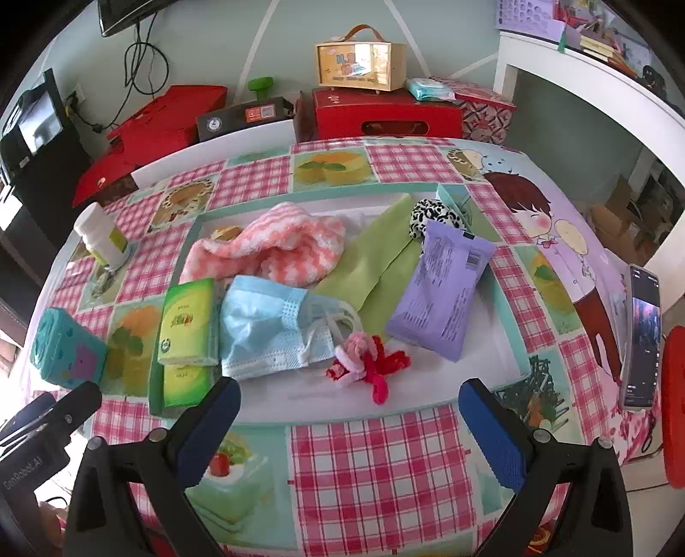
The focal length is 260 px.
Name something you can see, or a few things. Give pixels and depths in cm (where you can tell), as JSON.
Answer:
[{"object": "phone", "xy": [642, 343]}, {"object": "green cloth", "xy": [377, 257], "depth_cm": 23.7}, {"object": "blue face mask", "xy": [266, 330], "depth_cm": 16.1}, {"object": "wooden case", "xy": [362, 60]}, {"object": "red-pink yarn toy", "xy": [368, 364], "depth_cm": 16.9}, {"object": "purple wipes pack", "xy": [445, 291], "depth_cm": 18.9}]

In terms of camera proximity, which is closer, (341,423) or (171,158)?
(341,423)

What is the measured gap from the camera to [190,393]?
0.530ft

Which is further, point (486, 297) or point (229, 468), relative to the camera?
point (486, 297)

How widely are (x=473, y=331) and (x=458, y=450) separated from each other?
0.097m

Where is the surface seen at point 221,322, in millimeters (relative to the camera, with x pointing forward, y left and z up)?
(173, 90, -15)

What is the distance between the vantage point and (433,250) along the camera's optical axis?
0.201m

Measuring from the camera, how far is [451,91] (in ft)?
1.374

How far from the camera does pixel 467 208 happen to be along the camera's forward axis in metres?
0.289

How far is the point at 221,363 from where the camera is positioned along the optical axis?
18.3 cm

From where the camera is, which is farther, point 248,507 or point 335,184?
point 335,184

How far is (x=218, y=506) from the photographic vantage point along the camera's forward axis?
13.4 cm

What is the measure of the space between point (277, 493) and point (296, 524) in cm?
2.7

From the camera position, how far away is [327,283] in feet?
0.733

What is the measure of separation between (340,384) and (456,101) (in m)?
0.658

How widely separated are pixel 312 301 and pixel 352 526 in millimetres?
163

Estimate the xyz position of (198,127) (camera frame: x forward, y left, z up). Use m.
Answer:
(0.371, 0.293, 0.344)

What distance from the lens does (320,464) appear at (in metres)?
0.156
